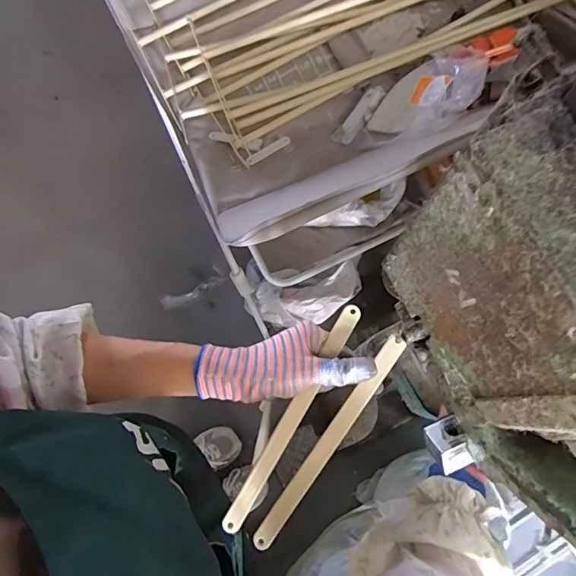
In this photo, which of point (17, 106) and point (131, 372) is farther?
point (17, 106)

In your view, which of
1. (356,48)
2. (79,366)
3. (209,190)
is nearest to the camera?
(79,366)

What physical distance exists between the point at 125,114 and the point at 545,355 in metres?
2.186

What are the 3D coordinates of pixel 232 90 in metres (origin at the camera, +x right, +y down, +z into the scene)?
(-0.104, -0.367, 0.850)

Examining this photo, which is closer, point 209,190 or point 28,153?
point 209,190

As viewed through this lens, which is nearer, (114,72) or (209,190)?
(209,190)

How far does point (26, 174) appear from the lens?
1993 mm

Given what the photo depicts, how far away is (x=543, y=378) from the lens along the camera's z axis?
0.149 metres

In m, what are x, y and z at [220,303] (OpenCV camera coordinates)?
(-0.227, 0.053, 1.544)

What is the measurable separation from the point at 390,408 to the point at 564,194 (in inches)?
51.75

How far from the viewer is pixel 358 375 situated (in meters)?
0.402

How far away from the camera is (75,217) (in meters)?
1.888

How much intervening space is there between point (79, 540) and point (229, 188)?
0.638 m

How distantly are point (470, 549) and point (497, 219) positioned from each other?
0.353 metres

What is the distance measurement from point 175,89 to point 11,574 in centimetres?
80.5

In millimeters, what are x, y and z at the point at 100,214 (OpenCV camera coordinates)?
(-758, -297, 1848)

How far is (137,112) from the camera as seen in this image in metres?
2.031

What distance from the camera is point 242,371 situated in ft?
1.300

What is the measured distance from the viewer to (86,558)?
0.225 metres

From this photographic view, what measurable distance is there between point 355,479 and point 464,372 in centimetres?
135.9

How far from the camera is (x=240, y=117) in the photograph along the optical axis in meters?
0.797

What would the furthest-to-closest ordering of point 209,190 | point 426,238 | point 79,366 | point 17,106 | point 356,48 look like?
point 17,106 → point 356,48 → point 209,190 → point 79,366 → point 426,238

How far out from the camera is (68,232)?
1.890 m
